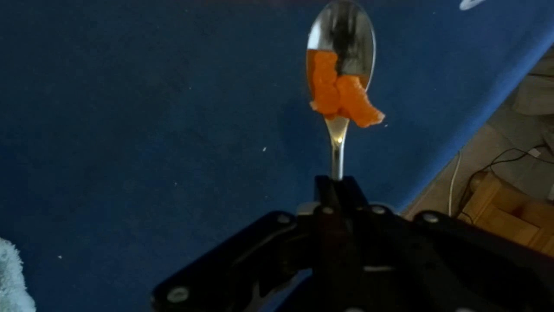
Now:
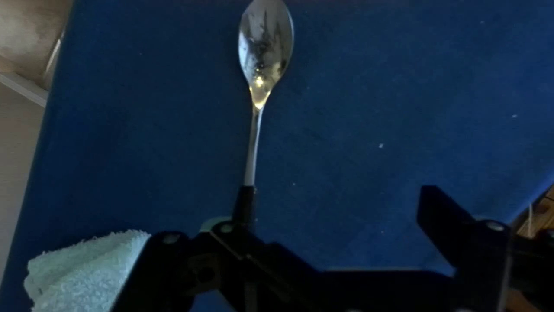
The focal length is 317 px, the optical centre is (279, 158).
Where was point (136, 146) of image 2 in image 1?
out of view
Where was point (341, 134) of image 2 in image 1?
[224, 137]
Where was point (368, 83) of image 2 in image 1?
[250, 87]
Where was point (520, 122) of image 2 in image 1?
[389, 132]
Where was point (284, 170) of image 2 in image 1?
[166, 171]
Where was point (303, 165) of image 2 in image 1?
[186, 167]
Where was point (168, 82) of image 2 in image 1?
[35, 72]
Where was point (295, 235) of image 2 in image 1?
[179, 239]
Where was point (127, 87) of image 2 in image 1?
out of view
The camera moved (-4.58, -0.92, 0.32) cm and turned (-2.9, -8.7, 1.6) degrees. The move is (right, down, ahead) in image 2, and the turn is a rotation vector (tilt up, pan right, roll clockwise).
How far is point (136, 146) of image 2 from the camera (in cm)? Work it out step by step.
Same point in image 1: out of view, so can't triangulate
Depth ≈ 21.8 cm
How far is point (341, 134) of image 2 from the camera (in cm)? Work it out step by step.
Same point in image 1: (224, 137)
Lens distortion: small
Corrected for the turn = (224, 137) rotated by (2.9, 8.7, -1.6) degrees = (272, 122)
Shift in x = 272 − 341 = -69 px
Pixels from centre = 272 − 279 = -7 px
Depth = (focal length × move right − pixels from centre × move ahead) ÷ shift = (317 × (-4.58) − (-7) × 0.32) ÷ (-69) = (-1451.86 − (-2.24)) ÷ (-69) = -1449.62 ÷ (-69) = 21.0 cm
